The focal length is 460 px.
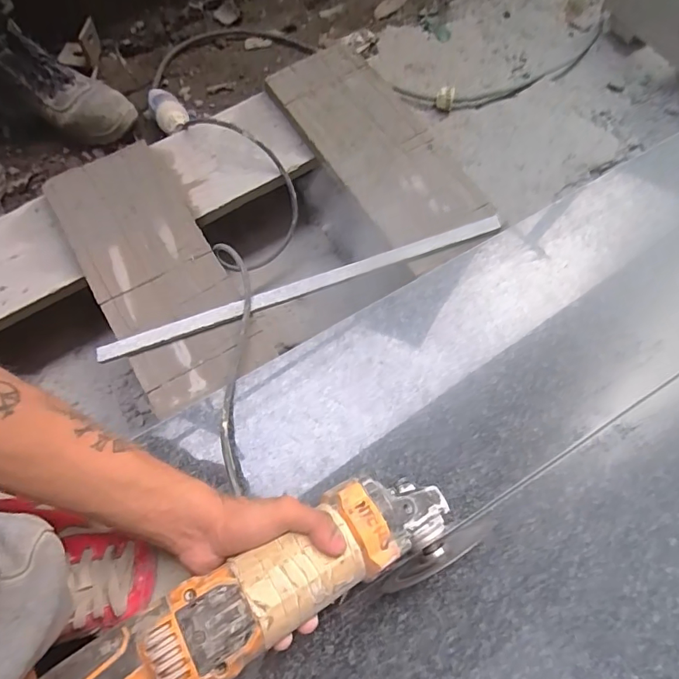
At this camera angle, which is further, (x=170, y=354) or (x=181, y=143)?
(x=181, y=143)

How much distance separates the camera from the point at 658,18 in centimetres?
86.4

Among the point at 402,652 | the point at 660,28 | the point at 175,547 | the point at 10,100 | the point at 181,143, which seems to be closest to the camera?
the point at 175,547

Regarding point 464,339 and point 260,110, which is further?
point 260,110

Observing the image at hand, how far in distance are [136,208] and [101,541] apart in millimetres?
400

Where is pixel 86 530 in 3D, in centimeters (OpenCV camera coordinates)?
(-21.1, 15.9, 38.6)

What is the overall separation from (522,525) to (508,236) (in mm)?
324

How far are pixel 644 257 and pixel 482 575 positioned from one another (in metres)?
0.41

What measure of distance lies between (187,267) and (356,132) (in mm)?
287

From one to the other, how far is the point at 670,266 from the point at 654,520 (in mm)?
302

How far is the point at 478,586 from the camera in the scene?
423 mm

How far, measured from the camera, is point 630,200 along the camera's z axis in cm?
58.3

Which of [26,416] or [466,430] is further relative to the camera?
[466,430]

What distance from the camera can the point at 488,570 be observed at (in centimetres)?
42.8

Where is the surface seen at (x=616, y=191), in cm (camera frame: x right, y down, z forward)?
(34.9, -18.6, 58.3)

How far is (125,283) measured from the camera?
0.55 meters

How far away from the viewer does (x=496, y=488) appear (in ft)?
1.49

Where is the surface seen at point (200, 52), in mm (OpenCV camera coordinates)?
(-273, -561, 907)

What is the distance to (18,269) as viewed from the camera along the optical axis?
0.58m

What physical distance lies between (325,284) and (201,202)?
0.697 ft

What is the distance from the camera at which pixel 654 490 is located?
17.83 inches

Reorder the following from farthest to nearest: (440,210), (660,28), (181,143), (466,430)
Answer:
(660,28) → (181,143) → (440,210) → (466,430)

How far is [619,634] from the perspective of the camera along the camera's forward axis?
0.41 m
